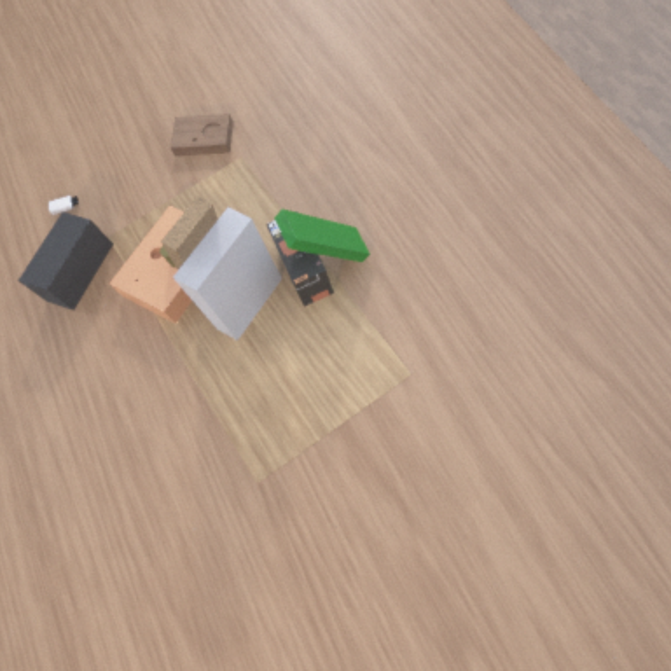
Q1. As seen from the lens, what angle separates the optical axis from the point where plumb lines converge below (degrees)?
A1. approximately 25 deg

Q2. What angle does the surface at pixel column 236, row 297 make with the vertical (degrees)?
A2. approximately 0 deg

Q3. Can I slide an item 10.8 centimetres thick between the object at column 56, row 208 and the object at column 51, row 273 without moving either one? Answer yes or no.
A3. no

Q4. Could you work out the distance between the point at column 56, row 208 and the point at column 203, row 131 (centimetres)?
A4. approximately 23.4 centimetres

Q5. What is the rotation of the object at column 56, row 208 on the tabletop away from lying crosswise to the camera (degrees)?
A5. approximately 15 deg

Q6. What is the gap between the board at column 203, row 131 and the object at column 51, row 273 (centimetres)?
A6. approximately 16.1 centimetres

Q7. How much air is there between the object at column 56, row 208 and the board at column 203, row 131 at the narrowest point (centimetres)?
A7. approximately 14.9 centimetres

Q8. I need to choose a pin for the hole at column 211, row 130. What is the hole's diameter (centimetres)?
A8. approximately 2.9 centimetres

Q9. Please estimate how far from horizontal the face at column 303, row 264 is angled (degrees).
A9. approximately 0 deg

